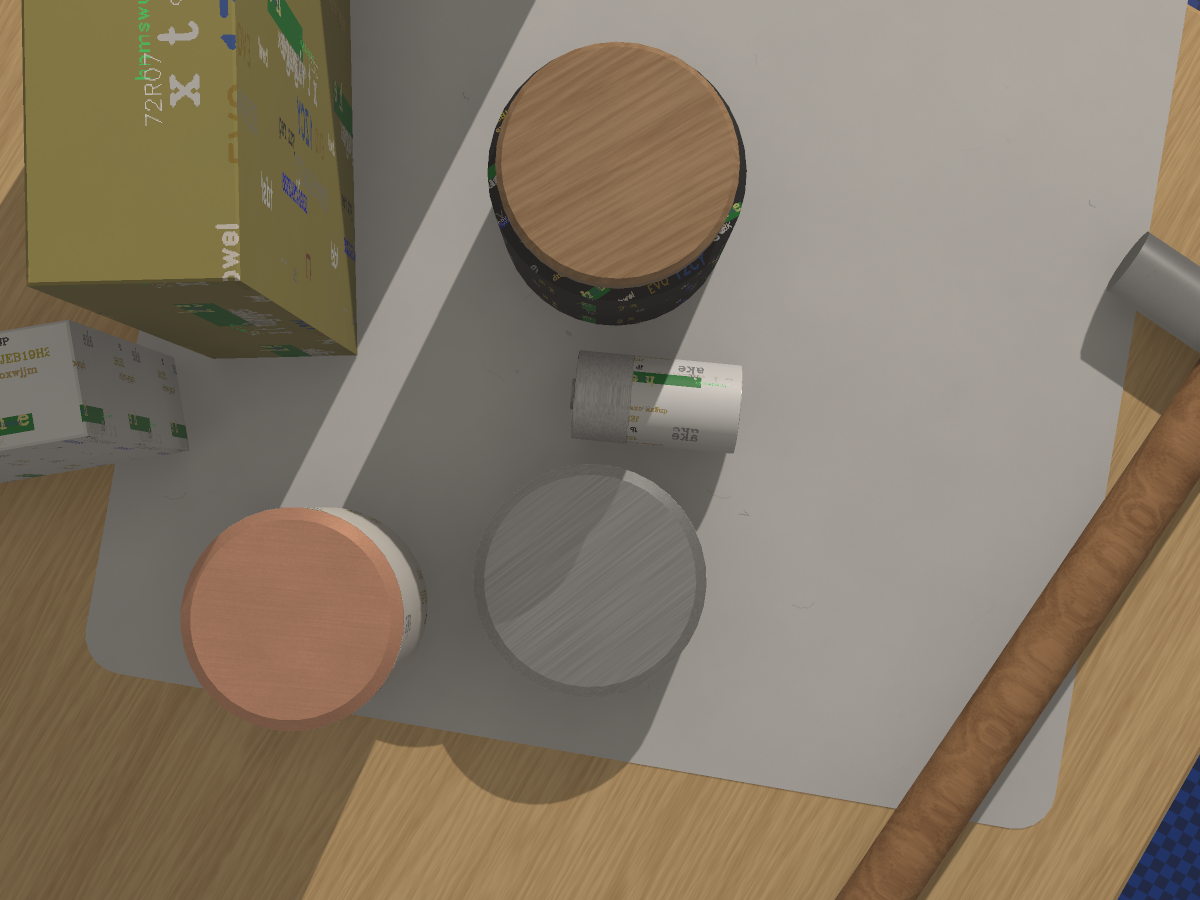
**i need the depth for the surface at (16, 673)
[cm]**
83.8 centimeters

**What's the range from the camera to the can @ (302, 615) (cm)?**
72.8 centimeters

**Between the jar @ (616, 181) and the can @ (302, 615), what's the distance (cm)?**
17.5 centimeters

